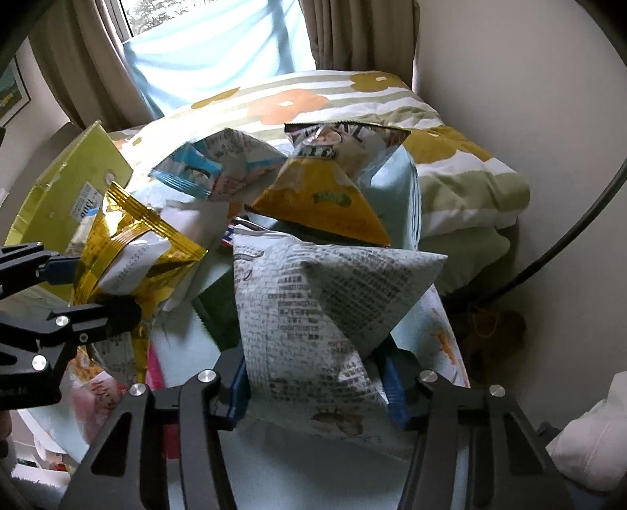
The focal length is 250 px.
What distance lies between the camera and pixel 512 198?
34.0 centimetres

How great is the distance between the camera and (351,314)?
0.09 meters

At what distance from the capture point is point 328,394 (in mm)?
79

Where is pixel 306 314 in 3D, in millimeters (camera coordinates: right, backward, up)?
(-2, -82, -20)

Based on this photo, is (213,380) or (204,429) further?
(213,380)

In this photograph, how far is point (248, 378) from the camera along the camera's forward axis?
0.08 metres

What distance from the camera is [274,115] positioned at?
72.6 cm

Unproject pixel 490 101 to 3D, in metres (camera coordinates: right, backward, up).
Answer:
(0.531, -0.485, 0.475)

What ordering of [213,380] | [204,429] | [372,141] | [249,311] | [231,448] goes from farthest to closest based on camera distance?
[372,141] → [231,448] → [249,311] → [213,380] → [204,429]

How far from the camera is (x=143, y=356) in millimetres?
102

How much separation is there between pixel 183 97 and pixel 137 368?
1677mm

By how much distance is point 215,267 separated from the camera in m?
0.20

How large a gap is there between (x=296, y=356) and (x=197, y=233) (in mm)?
156

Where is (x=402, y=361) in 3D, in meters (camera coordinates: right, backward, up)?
(0.034, -0.082, -0.040)

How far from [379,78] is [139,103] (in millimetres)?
1416

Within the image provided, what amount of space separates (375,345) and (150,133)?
1.26 m

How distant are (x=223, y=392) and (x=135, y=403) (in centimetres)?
3.2

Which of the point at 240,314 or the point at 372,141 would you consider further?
the point at 372,141

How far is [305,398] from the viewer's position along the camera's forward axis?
0.263ft

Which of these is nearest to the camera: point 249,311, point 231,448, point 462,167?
point 249,311

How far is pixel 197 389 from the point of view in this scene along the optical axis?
6.5 centimetres

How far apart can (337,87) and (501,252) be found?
81.6cm

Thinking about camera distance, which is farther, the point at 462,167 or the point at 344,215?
the point at 462,167
